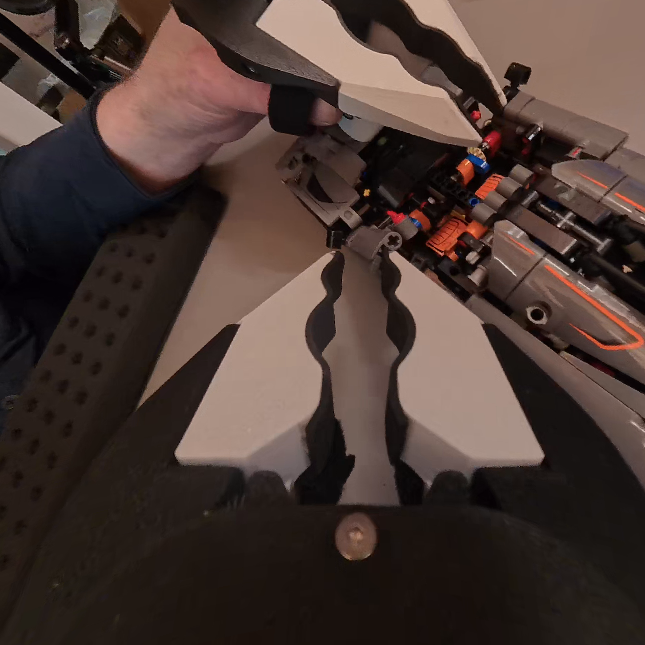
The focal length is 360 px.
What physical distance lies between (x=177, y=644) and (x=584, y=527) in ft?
0.184

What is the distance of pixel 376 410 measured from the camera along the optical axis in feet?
0.688

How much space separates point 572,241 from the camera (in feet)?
0.388

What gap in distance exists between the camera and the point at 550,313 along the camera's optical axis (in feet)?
0.406

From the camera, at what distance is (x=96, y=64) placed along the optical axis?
37.0 cm

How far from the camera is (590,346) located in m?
0.116

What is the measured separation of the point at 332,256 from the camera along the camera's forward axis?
0.125m

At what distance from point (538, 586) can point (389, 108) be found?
152mm

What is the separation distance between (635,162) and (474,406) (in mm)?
139

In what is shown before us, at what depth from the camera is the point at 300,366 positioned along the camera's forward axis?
0.084 meters

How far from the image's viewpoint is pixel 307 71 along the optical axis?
0.133 meters

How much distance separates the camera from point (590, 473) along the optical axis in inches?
2.33

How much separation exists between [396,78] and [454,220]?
0.069 m

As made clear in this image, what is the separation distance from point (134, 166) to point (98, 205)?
52 millimetres

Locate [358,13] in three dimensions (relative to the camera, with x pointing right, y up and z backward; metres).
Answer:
(0.017, 0.140, -0.147)

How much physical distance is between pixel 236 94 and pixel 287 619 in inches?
7.97

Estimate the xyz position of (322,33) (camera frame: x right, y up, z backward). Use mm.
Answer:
(1, 116, -132)

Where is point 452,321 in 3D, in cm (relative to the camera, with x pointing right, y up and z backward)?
(3.5, 0.1, -9.2)
